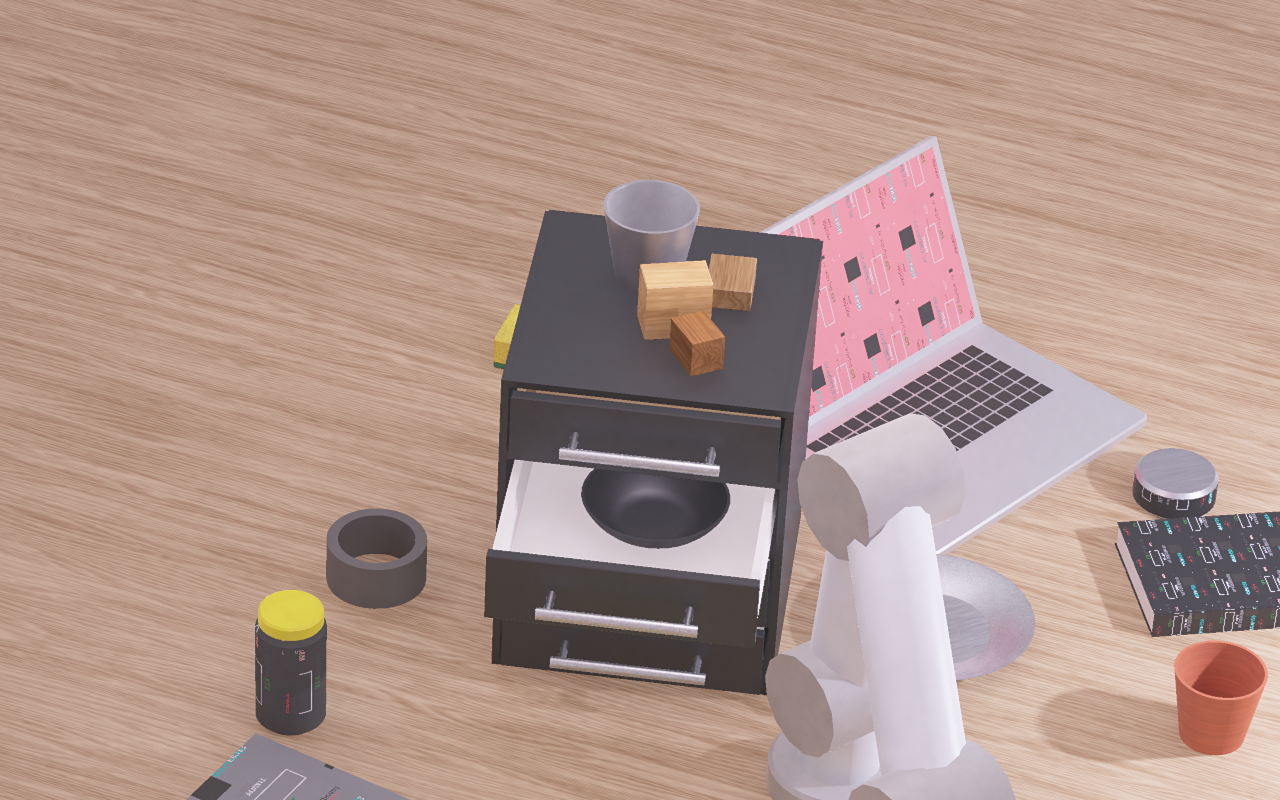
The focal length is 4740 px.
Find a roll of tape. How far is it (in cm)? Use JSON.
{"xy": [370, 576], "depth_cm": 459.3}
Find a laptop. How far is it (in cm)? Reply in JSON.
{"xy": [931, 362], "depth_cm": 497.3}
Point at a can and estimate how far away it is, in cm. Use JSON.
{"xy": [1175, 484], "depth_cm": 478.0}
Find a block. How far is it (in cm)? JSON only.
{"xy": [697, 343], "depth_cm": 435.8}
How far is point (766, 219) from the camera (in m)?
5.199
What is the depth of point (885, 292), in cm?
493.4
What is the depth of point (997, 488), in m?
4.800
